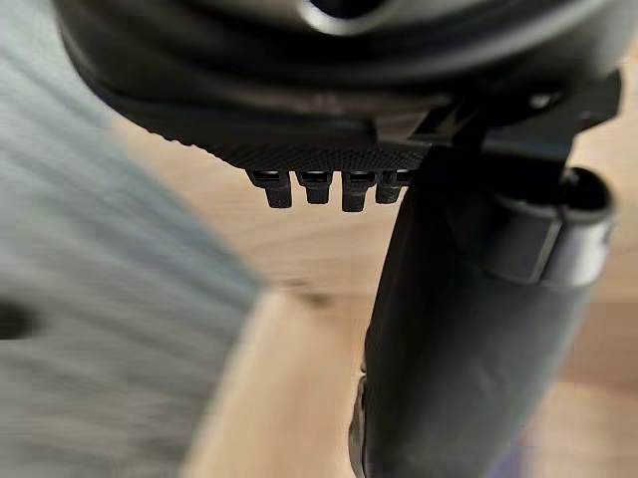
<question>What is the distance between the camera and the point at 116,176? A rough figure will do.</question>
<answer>I'd estimate 0.56 meters.</answer>
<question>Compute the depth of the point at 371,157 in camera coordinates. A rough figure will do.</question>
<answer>0.07 meters.</answer>
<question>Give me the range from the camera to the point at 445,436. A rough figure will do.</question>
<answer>Close to 0.06 meters.</answer>
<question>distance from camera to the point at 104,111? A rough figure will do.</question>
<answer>0.55 meters.</answer>
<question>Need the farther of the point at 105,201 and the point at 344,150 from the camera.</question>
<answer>My answer is the point at 105,201.</answer>
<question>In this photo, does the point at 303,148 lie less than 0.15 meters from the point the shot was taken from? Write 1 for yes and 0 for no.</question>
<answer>1</answer>
